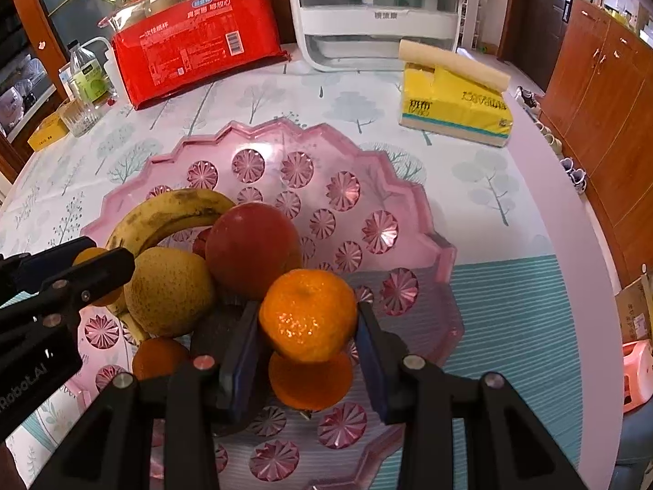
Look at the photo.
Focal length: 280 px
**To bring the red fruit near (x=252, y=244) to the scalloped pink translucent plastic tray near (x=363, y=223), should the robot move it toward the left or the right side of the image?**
right

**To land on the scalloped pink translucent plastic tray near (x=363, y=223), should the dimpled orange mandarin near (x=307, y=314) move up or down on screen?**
up

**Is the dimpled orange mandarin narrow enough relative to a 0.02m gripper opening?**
no

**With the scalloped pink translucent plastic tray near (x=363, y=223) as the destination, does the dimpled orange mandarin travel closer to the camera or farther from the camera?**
farther

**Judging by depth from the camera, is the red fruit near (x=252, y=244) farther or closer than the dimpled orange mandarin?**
farther

